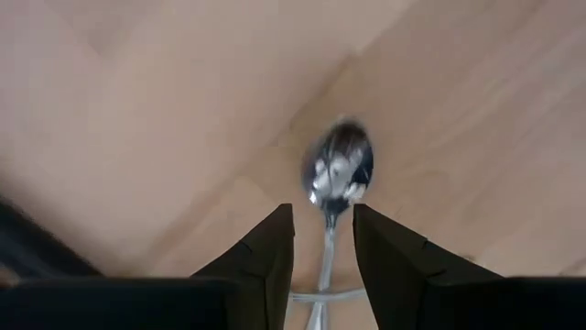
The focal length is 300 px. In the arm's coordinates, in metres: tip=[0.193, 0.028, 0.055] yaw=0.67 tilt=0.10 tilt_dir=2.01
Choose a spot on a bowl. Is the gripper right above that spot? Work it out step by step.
Bowl: pixel (341, 171)
Going straight down, the gripper lands at: (314, 185)
Offset right in the image ≈ 0.013 m
Offset up in the image ≈ 0.008 m
Image right, in the arm's axes = (cos(yaw), sin(yaw)) = (cos(0.67), sin(0.67)) = (0.784, 0.621)
Image up, in the arm's axes = (-sin(yaw), cos(yaw)) = (-0.621, 0.784)
Move = offset right × image right + offset up × image up = 0.013 × (0.784, 0.621) + 0.008 × (-0.621, 0.784) = (0.005, 0.014) m
New position = tip + move = (0.193, 0.028) + (0.005, 0.014) = (0.198, 0.042) m
Distance to move = √(0.005² + 0.014²) = 0.015 m
Lined up (within 0.02 m)? 0.015 < 0.02, so yes
